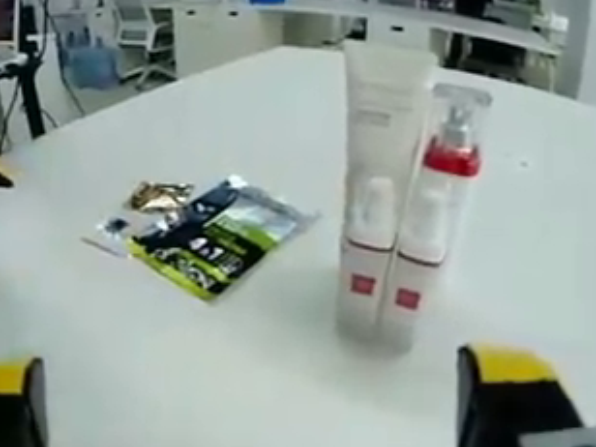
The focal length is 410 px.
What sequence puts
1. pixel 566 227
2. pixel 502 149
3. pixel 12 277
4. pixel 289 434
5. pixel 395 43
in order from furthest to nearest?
pixel 395 43
pixel 502 149
pixel 566 227
pixel 12 277
pixel 289 434

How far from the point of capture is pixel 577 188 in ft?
1.56

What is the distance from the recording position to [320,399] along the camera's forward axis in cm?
24.0

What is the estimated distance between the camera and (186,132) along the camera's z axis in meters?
0.58

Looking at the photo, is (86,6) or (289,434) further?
(86,6)

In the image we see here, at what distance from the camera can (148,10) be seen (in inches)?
113.34

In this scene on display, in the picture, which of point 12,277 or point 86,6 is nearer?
point 12,277

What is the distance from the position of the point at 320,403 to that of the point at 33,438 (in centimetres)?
19.4

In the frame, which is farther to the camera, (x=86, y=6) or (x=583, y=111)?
(x=86, y=6)

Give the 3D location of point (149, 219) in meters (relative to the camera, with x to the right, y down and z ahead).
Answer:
(-0.148, -0.002, 0.390)

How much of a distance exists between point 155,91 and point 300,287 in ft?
2.03

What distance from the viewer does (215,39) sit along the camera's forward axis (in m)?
2.67

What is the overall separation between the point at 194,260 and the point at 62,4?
14.173 ft

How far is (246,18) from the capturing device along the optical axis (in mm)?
2511

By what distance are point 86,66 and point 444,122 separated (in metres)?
3.70

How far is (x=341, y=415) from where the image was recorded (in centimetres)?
23.0

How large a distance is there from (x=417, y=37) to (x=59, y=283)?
2320 millimetres

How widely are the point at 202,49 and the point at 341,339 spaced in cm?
291.6

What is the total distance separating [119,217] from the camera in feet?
1.27

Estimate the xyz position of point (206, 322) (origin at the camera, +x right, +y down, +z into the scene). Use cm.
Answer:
(-6.6, 7.4, 28.9)

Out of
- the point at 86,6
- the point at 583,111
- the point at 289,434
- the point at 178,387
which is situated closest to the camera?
the point at 289,434

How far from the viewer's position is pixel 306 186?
457 mm

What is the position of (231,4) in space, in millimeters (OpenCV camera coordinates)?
(-444, -1532, 2528)
